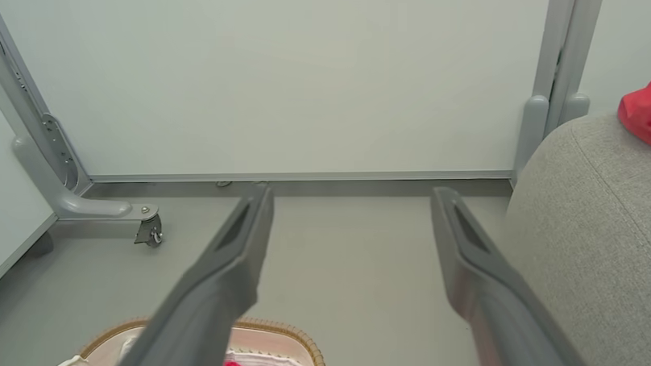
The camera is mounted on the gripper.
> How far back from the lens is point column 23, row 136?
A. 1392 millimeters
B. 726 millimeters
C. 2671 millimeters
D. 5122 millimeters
B. 726 millimeters
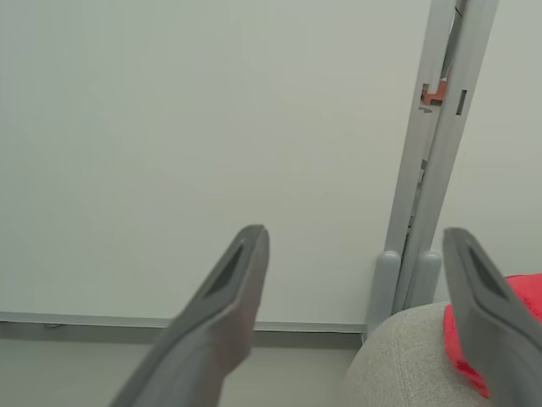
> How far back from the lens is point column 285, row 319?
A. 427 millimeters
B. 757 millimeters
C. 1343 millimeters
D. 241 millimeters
B. 757 millimeters
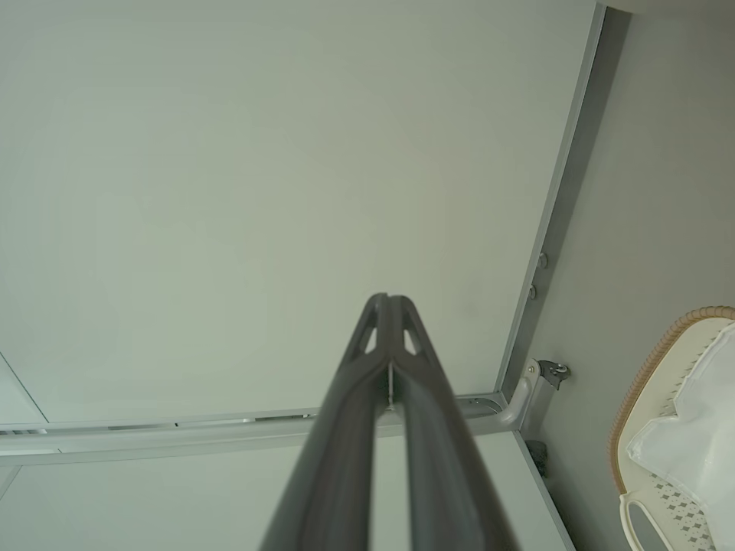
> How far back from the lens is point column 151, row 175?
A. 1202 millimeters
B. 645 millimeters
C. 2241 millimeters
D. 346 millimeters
B. 645 millimeters
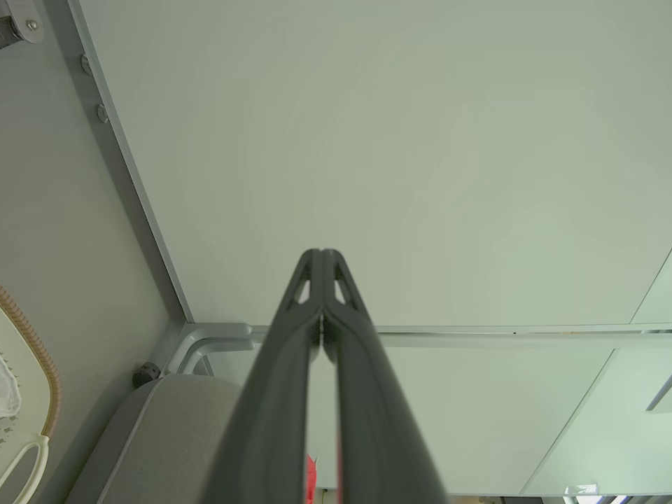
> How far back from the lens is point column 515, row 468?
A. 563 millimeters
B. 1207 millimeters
B. 1207 millimeters
